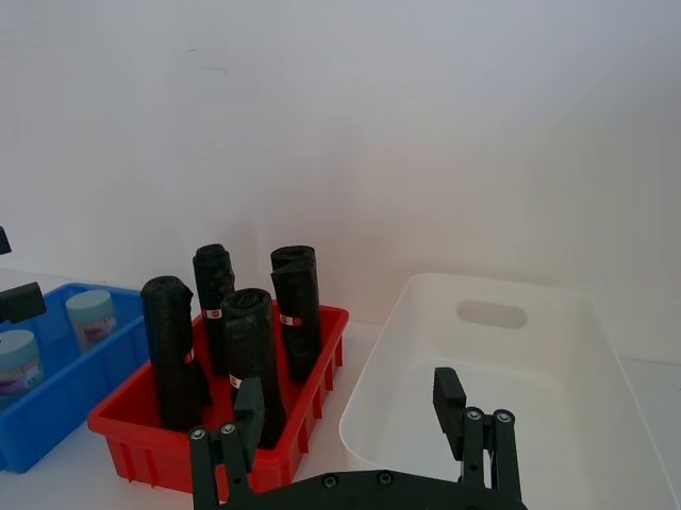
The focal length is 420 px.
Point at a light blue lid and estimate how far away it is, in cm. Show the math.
Position in the image: (17, 344)
Edge pixels: (19, 329), (19, 366)
Apparent size = 366 - 329 = 37 px
Real size ≈ 4.1 cm
Distance = focal length · real size / apparent size = 420 · 4.1 / 37 = 46.5 cm
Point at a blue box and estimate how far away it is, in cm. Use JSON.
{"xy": [50, 411], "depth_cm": 39.3}
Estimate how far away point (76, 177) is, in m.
0.672
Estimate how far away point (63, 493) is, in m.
0.364
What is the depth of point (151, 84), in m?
0.574
